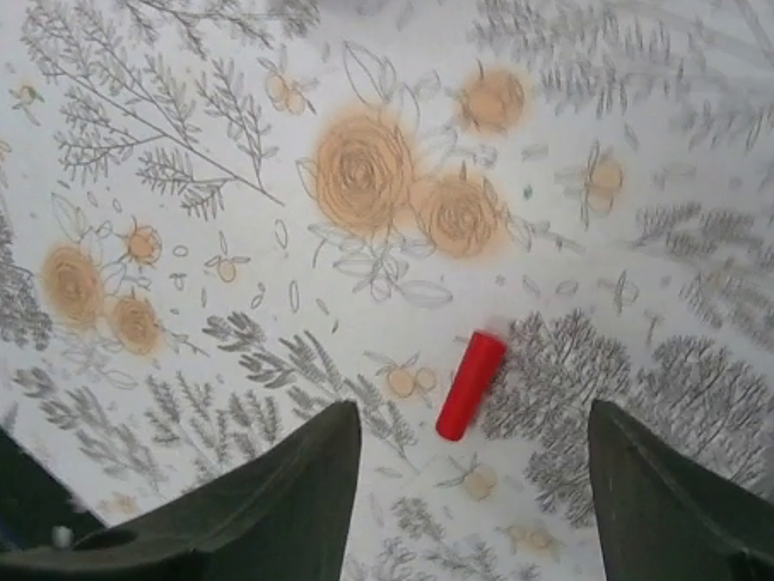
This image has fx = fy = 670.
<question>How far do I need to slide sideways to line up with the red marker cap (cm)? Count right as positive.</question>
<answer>+0.3</answer>
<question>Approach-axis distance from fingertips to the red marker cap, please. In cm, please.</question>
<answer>5.7</answer>
